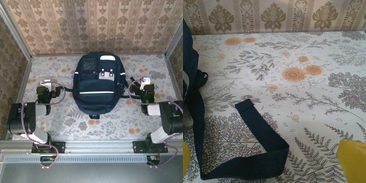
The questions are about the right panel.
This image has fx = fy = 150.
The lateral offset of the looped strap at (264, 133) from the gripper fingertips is 0.003m right.
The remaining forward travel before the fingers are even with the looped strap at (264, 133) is 0.081m.
